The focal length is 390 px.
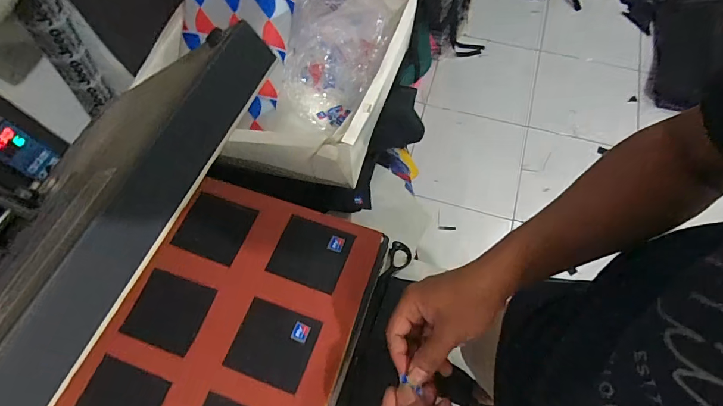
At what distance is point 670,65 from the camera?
1665 mm

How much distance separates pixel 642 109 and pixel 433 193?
914mm

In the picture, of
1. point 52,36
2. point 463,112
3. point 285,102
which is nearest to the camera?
point 52,36

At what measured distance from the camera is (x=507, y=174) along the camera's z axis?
4.784 feet

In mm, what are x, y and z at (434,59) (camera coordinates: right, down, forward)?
(290, -572, 1564)

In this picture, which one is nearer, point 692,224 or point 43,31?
point 692,224

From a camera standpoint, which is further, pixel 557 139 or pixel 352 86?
pixel 557 139

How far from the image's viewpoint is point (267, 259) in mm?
543

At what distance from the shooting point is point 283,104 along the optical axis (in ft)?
2.400

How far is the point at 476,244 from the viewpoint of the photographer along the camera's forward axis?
51.90 inches

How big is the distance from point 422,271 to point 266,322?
28.1 centimetres

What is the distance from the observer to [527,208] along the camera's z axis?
1.399 meters

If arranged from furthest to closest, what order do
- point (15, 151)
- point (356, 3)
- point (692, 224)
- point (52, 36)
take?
point (356, 3), point (52, 36), point (15, 151), point (692, 224)

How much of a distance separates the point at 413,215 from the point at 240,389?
21.05 inches

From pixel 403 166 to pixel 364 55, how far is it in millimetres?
306

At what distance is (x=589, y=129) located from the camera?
59.65 inches

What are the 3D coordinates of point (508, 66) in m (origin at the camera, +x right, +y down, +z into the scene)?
(0.624, -0.578, 1.671)

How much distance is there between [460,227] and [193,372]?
3.356 feet

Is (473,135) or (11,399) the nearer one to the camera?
(11,399)

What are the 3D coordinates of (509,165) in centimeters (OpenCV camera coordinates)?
(55.3, -13.9, 147.0)

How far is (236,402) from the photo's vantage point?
46.9cm

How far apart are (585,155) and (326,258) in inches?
50.95

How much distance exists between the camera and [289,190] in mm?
739
